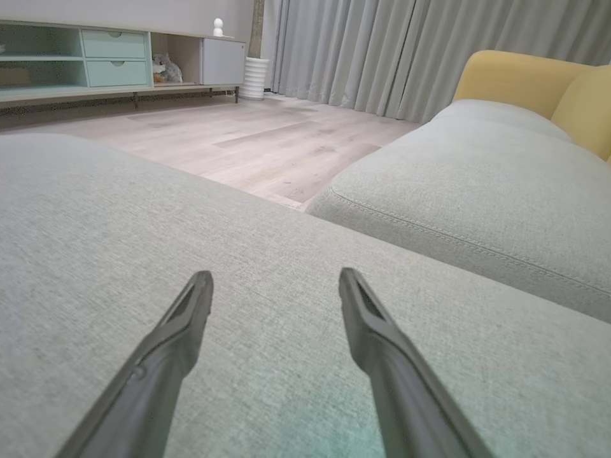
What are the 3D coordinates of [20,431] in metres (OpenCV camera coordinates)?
(-0.090, 0.064, 0.083)

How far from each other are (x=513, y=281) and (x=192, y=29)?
9.974ft

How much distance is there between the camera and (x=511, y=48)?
282.7 cm

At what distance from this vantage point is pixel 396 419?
0.065m

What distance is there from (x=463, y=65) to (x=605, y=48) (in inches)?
38.72

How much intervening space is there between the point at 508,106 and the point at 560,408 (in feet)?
7.220

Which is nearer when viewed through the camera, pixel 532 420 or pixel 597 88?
pixel 532 420

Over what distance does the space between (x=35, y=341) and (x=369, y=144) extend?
2.287 meters

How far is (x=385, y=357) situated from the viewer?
74 millimetres

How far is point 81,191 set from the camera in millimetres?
235

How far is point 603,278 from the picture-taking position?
347mm

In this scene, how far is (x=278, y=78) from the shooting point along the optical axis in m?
3.752

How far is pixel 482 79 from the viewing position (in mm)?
2321

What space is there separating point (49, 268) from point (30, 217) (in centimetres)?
6.9

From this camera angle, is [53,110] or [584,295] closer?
[584,295]

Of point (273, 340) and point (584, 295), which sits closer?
point (273, 340)

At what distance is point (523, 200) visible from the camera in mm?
451

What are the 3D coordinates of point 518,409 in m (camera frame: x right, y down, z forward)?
(0.087, 0.074, 0.129)

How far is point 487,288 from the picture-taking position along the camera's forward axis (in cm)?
22.4

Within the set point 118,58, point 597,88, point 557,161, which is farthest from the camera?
point 118,58

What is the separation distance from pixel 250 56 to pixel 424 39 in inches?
63.06

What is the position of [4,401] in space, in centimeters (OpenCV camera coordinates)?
(-10.3, 5.9, 8.9)

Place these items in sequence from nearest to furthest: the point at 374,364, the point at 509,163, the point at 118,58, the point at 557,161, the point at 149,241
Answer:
the point at 374,364
the point at 149,241
the point at 509,163
the point at 557,161
the point at 118,58
